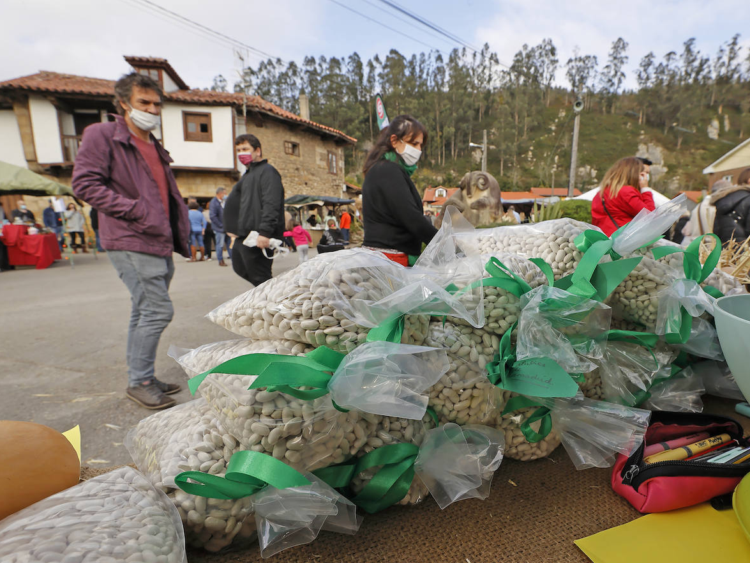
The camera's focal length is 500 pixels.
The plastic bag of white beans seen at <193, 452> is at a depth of 46.5 cm.
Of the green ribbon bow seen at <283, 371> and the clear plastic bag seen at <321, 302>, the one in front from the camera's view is the green ribbon bow.
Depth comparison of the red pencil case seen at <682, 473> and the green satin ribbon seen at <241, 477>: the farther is the red pencil case.
